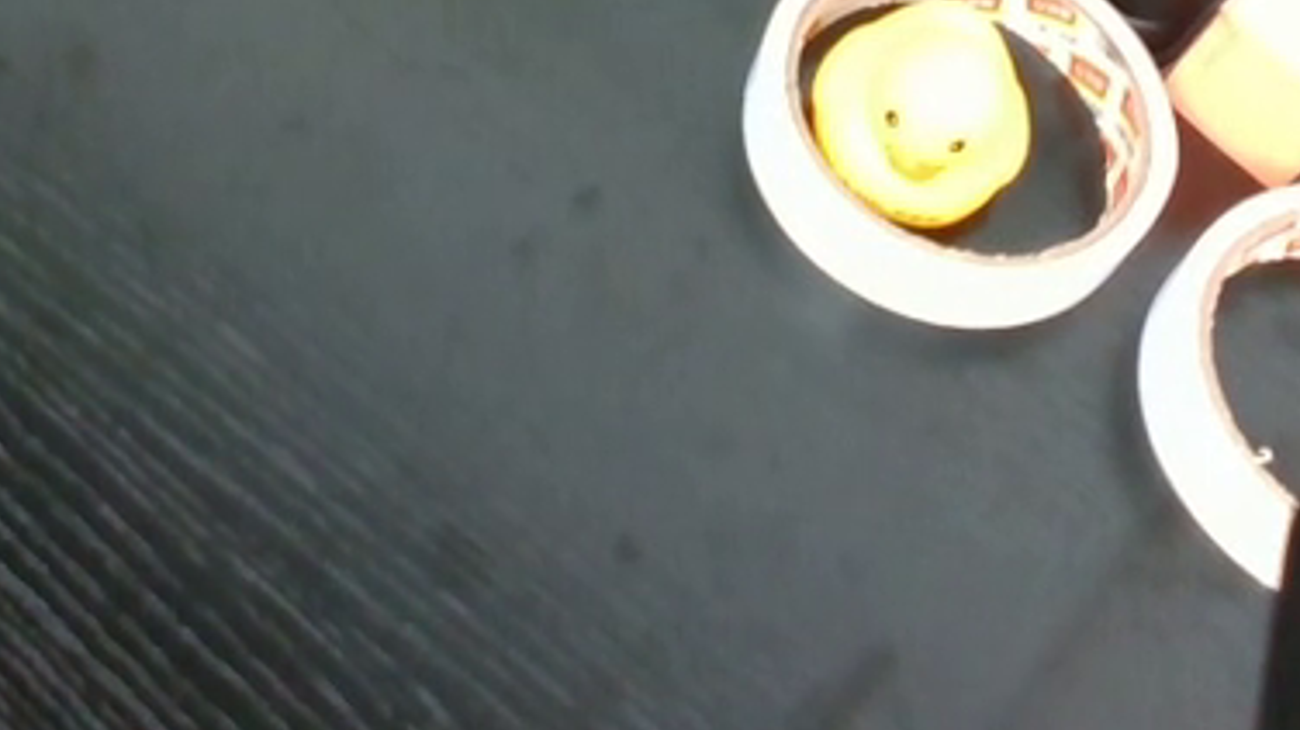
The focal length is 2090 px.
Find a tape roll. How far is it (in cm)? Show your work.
Pixel: (928, 281)
Opposite edges: (775, 8), (1132, 246)
Apparent size = sqrt((1132 - 775)^2 + (246 - 8)^2) = 429 px
Physical size ≈ 9.1 cm
Depth = focal length * physical size / apparent size = 2090 * 9.1 / 429 = 44.3 cm
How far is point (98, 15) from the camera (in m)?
0.444
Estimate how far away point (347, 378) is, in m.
0.411
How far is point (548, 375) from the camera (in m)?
0.420
